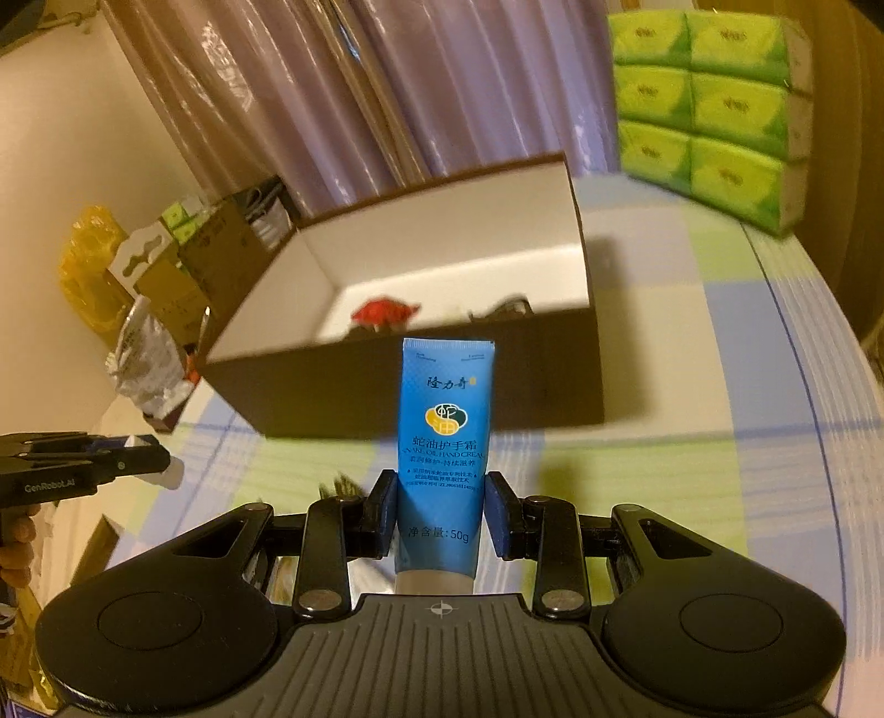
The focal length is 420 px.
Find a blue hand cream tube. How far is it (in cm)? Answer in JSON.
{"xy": [446, 377], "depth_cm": 13.1}
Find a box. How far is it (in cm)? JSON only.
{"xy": [456, 245], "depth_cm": 46.8}
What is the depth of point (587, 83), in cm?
100.9
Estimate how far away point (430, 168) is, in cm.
137.1
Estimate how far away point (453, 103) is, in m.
1.219
